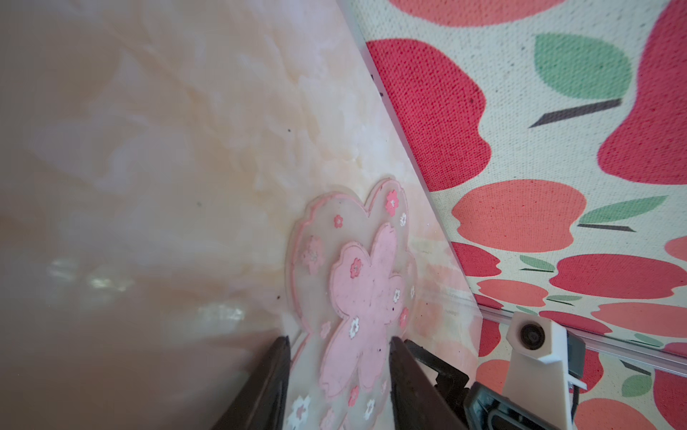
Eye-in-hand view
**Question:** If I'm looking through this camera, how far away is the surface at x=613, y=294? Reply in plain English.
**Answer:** The surface at x=613, y=294 is at a depth of 39.9 centimetres.

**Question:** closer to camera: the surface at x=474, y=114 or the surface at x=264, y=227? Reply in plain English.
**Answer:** Comparing how far the surface at x=474, y=114 and the surface at x=264, y=227 are from the camera, the nearer is the surface at x=264, y=227.

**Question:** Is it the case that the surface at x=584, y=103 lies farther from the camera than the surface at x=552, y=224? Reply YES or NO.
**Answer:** NO

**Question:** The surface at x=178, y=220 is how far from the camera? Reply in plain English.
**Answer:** The camera is separated from the surface at x=178, y=220 by 6.7 centimetres.

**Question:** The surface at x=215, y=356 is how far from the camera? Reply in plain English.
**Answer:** Seen from the camera, the surface at x=215, y=356 lies at a depth of 7.7 centimetres.

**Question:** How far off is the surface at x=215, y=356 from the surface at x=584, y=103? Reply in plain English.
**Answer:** In the real scene, the surface at x=584, y=103 and the surface at x=215, y=356 are separated by 24.8 centimetres, point to point.

